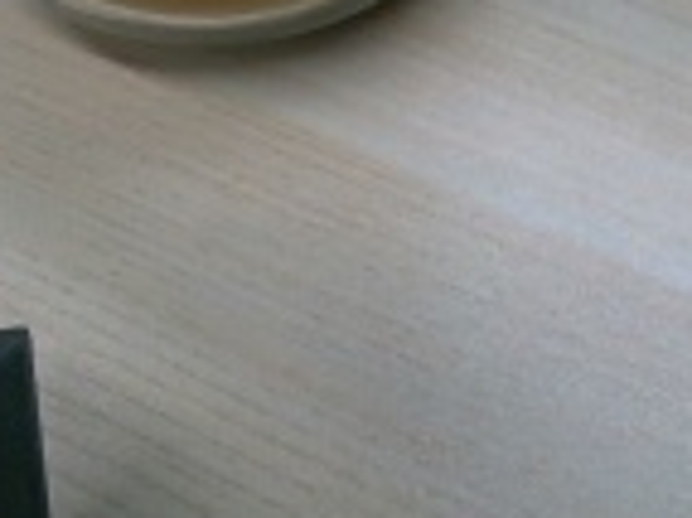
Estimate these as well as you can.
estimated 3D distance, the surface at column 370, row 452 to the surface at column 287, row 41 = 7.3 cm
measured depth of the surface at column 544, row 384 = 14.4 cm
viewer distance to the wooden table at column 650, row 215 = 15.6 cm
